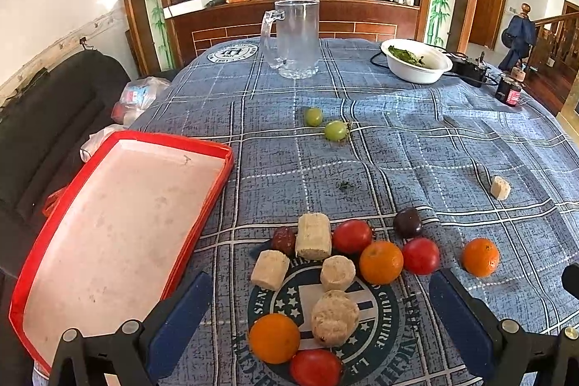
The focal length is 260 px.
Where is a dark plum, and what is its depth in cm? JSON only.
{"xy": [407, 222], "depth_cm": 22.1}
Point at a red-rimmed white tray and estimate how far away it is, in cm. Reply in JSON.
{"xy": [120, 227], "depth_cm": 21.6}
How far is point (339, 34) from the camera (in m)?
0.978
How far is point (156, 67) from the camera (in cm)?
118.9
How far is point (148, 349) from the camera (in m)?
0.054
